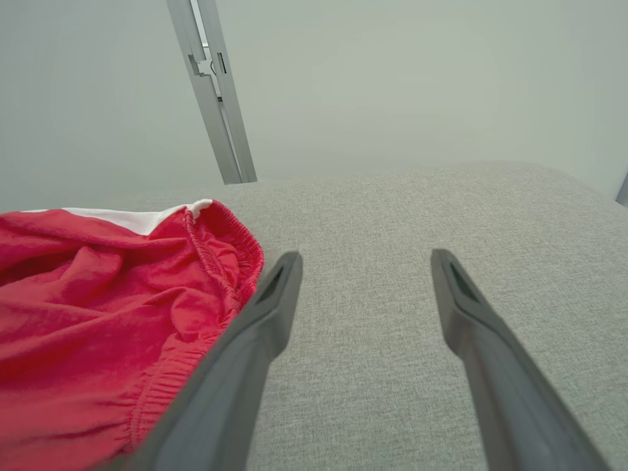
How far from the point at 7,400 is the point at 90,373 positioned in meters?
0.042

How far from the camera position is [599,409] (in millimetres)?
152

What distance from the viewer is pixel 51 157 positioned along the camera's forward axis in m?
0.735

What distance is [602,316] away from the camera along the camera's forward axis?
0.194m

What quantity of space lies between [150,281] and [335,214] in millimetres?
172

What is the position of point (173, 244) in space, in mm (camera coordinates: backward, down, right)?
(-263, 7, -107)

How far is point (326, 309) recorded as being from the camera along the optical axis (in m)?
0.230

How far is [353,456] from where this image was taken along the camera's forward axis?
158mm

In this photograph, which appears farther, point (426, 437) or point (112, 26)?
point (112, 26)

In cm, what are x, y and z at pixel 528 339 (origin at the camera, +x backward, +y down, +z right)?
(-19.0, 6.6, 13.6)

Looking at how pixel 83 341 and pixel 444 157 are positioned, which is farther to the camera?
pixel 444 157

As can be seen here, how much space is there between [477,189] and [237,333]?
1.166 feet

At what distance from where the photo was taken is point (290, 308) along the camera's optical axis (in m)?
0.095

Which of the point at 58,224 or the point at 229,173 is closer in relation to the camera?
the point at 58,224

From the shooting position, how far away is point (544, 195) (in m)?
0.331

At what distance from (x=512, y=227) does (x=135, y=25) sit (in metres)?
0.689

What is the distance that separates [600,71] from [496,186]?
523mm

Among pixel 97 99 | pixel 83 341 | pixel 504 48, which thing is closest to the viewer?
pixel 83 341

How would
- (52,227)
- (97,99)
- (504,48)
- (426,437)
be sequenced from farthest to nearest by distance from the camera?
(97,99) > (504,48) > (52,227) > (426,437)

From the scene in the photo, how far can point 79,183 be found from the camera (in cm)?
76.8

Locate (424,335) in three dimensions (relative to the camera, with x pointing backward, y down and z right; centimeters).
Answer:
(-20.3, 6.5, 7.2)

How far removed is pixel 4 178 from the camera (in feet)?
2.510

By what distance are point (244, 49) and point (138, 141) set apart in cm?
29.5
